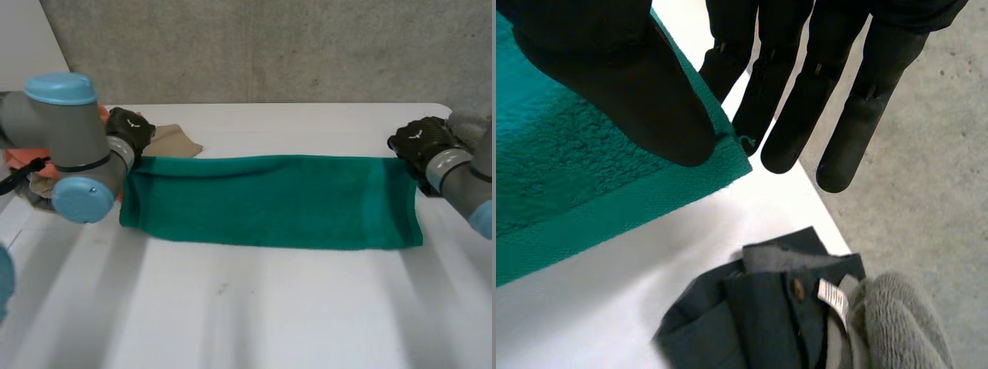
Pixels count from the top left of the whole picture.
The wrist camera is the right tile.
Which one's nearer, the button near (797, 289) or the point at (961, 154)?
the button near (797, 289)
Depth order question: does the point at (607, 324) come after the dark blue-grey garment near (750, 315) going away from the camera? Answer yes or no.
no
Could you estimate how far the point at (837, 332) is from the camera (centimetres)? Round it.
~23 cm
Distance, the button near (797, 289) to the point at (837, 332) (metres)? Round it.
~0.04 m
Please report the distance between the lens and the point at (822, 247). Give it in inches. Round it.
~14 in
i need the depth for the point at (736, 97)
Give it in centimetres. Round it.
~49 cm
